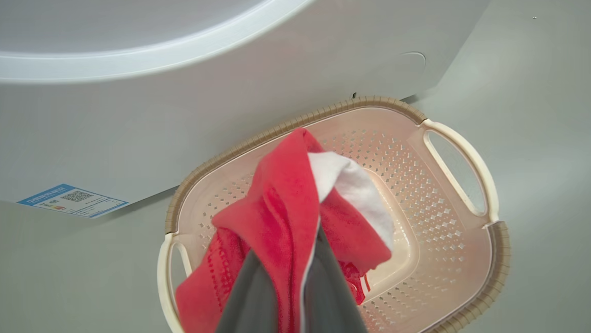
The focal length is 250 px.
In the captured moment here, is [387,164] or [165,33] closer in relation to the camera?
[165,33]

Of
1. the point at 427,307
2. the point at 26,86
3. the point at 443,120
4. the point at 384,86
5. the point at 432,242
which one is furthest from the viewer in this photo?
the point at 443,120

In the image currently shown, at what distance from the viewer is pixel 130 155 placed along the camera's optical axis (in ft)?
0.84

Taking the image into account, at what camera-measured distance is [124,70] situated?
0.18 meters

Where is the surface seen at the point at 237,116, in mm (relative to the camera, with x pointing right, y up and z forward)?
(-63, 53, 266)

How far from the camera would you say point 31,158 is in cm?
20.7

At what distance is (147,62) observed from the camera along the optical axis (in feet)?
0.59

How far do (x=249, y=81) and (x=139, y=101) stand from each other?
0.308 feet

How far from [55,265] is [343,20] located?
0.51 metres

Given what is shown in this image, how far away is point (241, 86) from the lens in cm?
22.8

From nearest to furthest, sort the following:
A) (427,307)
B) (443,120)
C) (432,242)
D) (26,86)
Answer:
1. (26,86)
2. (427,307)
3. (432,242)
4. (443,120)

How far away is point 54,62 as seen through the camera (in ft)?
0.52

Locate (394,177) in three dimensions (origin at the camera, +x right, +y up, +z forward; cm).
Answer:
(12.1, -1.4, 30.0)

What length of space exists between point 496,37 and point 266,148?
1.637ft

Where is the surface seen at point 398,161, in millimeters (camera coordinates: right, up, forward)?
(117, 5, 280)

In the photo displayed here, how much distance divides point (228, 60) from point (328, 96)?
0.14 meters

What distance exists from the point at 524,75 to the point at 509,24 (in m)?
0.13

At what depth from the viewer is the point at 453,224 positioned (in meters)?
0.23

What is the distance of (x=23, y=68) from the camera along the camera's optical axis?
5.92 inches

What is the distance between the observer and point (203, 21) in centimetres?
17.8

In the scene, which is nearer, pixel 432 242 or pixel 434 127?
pixel 434 127

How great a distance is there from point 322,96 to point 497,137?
11.30 inches

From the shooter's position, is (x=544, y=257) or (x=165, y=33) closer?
(x=165, y=33)
